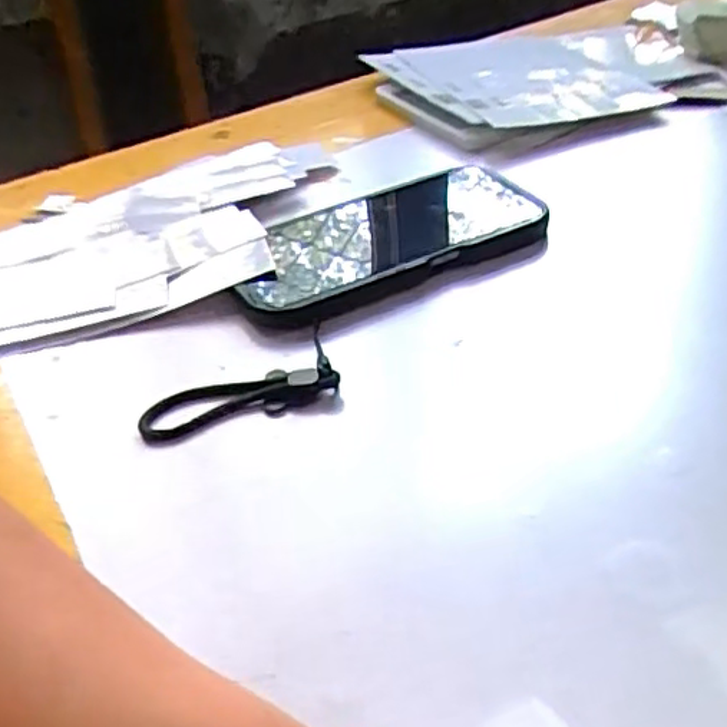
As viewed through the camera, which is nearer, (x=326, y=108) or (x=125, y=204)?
(x=125, y=204)

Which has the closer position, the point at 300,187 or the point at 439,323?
the point at 439,323

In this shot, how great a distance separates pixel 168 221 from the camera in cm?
43.9

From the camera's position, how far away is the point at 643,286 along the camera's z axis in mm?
557

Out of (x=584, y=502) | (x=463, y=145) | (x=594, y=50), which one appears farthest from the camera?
(x=594, y=50)

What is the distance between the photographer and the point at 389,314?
15.37 inches

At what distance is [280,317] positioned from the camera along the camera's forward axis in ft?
1.240

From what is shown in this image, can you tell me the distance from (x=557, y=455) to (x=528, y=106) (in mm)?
247

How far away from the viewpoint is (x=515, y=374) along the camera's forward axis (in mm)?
517

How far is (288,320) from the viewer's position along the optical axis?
1.243 ft

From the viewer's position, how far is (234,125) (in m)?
0.574

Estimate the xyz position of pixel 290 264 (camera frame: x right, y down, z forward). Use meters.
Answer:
(-0.039, -0.053, 0.436)

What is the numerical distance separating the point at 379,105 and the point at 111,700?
521 mm

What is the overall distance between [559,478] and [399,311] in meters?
0.236

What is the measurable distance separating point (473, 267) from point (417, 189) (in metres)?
0.069

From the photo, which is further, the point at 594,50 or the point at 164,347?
the point at 594,50

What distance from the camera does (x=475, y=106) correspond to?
0.549 m

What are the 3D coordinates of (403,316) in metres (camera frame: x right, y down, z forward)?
(0.019, -0.023, 0.394)

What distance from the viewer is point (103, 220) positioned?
1.506 feet

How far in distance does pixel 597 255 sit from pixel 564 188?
56 mm

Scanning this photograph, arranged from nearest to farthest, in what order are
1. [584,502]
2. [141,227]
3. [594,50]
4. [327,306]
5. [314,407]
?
[314,407]
[327,306]
[141,227]
[584,502]
[594,50]

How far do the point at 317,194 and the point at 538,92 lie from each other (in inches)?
8.51

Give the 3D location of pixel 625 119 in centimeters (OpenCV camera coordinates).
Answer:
(16.7, -15.6, 51.8)
